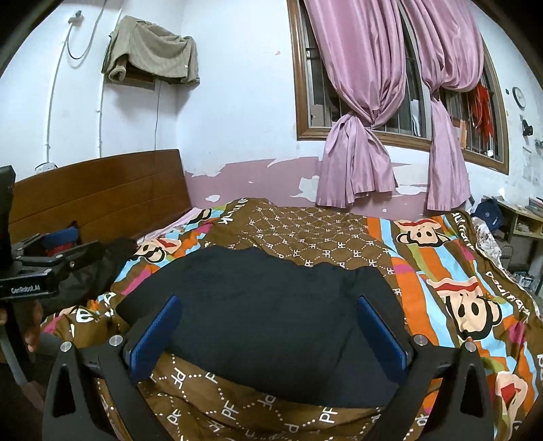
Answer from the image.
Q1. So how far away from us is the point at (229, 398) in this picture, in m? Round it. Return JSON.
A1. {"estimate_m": 0.26}

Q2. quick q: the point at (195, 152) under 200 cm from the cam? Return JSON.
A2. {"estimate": true}

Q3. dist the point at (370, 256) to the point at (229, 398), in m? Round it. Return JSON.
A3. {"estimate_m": 0.57}

